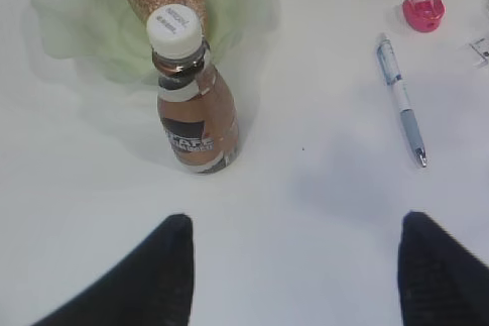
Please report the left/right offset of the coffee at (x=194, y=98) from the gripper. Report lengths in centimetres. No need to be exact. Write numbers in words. Left seven centimetres
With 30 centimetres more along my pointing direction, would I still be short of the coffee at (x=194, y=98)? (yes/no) No
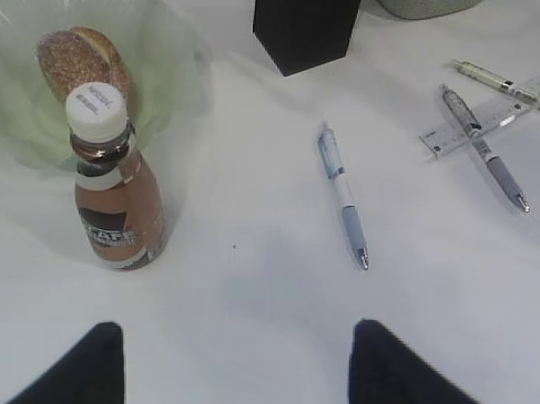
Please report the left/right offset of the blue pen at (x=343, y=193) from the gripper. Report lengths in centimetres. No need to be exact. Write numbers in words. Right nine centimetres
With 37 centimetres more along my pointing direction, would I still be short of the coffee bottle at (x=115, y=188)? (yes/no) No
